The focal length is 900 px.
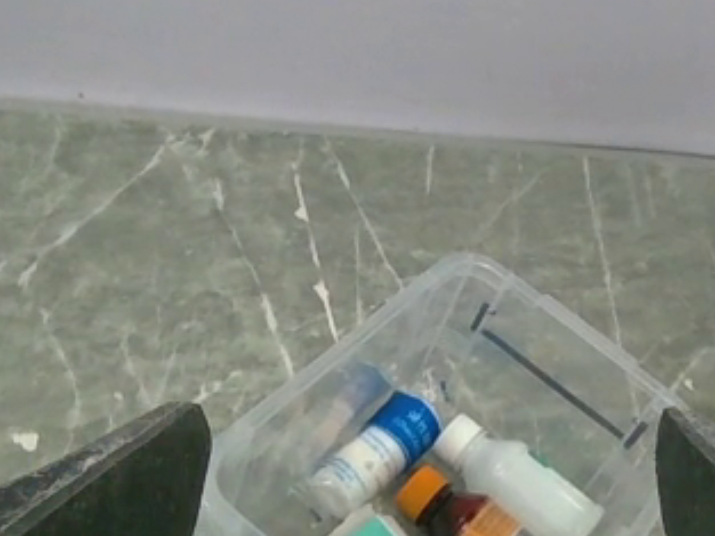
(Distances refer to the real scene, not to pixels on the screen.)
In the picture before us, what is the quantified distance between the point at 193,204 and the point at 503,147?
0.285m

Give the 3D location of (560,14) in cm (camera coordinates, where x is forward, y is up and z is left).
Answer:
(71.7, 20.3, -16.4)

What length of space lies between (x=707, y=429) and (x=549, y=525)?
14.42 inches

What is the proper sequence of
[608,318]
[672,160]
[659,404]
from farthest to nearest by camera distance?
[672,160], [608,318], [659,404]

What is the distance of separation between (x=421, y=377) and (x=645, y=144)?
43.1 cm

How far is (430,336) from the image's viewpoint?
51.0 cm

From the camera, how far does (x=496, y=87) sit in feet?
2.500

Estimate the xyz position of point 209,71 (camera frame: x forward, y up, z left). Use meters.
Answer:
(0.698, 0.146, 0.109)

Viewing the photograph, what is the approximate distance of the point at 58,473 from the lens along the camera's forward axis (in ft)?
0.370

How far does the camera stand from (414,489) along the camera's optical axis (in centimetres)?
47.5

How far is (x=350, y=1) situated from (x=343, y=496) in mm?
378

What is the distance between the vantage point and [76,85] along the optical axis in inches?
26.84

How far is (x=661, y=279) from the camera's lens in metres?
0.705

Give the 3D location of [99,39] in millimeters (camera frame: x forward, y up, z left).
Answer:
(663, 160, 179)

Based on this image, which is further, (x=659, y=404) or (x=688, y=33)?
(x=688, y=33)

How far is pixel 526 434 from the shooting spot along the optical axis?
528 millimetres

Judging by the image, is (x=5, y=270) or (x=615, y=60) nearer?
(x=5, y=270)

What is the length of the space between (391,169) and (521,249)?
0.121m

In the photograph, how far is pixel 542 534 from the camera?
1.536 feet

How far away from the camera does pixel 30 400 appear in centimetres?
49.8

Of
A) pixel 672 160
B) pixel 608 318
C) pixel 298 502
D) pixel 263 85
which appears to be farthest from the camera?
pixel 672 160

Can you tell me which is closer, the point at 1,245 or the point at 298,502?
the point at 298,502

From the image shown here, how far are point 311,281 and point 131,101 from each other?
209 mm
